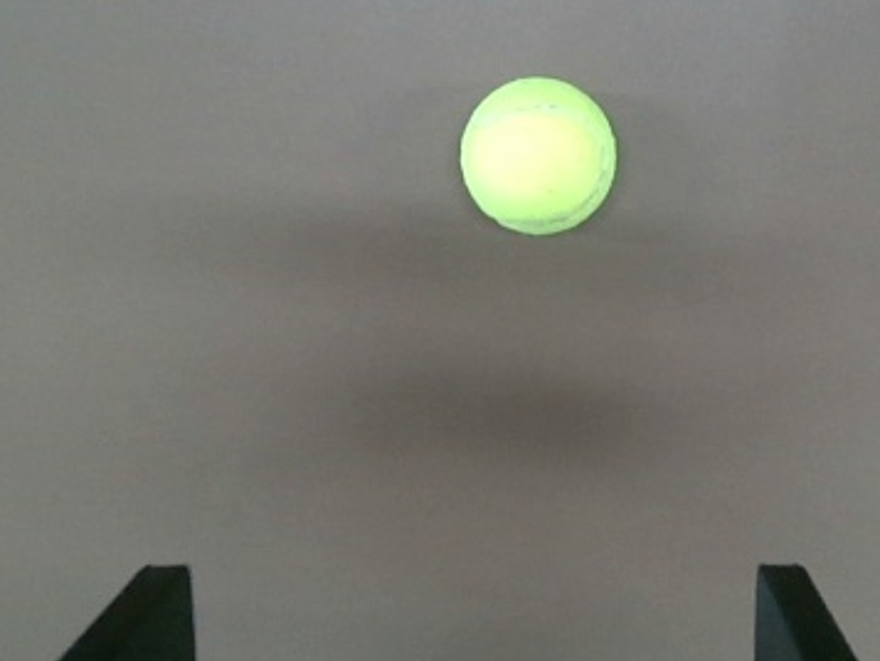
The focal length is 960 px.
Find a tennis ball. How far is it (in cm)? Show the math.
Location: (538, 149)
Endpoints: (538, 77), (538, 233)
Size in pixels = 233 - 77 = 156 px
Physical size ≈ 6.4 cm
Depth = focal length · physical size / size in pixels = 960 · 6.4 / 156 = 39.4 cm
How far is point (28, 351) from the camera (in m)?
0.46
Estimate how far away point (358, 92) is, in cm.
43.0
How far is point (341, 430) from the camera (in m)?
0.46
